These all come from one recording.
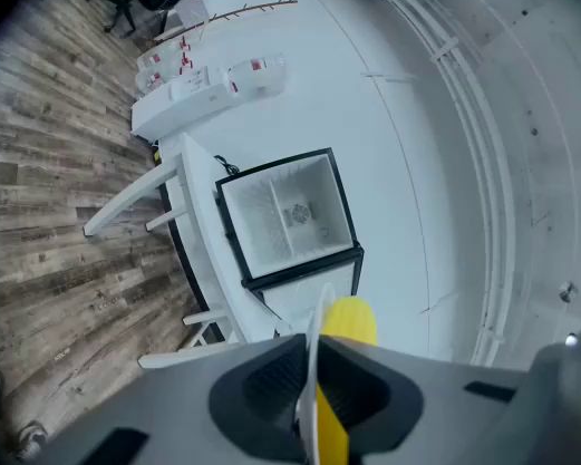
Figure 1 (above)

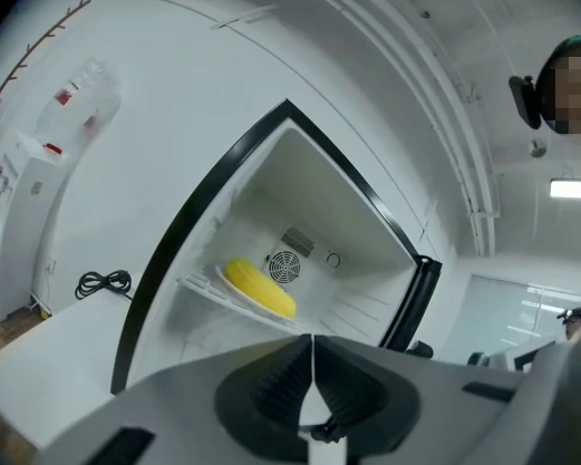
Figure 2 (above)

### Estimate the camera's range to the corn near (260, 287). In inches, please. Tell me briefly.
About 10.5 inches.

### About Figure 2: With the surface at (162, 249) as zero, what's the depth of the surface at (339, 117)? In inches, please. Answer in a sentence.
My estimate is 35.3 inches.

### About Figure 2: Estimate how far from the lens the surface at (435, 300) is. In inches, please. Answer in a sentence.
Its depth is about 64.2 inches.

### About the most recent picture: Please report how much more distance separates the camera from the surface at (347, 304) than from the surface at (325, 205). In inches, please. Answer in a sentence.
My estimate is 2.8 inches.

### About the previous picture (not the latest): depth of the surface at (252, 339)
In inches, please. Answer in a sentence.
It's roughly 20.3 inches from the lens.

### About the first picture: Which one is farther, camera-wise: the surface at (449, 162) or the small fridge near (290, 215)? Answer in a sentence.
The more distant is the surface at (449, 162).

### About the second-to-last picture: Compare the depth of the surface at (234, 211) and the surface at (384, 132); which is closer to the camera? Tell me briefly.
Looks like the surface at (234, 211).

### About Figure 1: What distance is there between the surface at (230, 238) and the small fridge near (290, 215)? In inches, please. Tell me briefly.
Somewhere around 12.6 inches.

